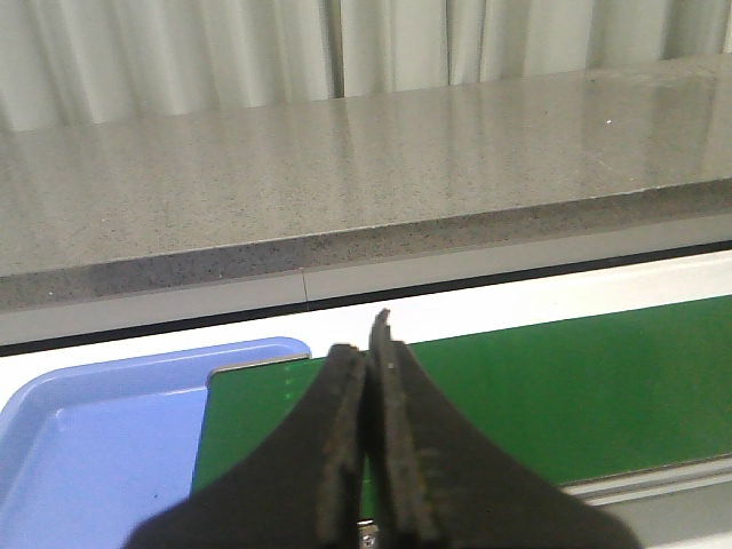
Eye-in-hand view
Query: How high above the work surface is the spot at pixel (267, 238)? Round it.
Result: Approximately 0 centimetres
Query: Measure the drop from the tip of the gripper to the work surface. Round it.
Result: Approximately 17 centimetres
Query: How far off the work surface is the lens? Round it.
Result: Approximately 26 centimetres
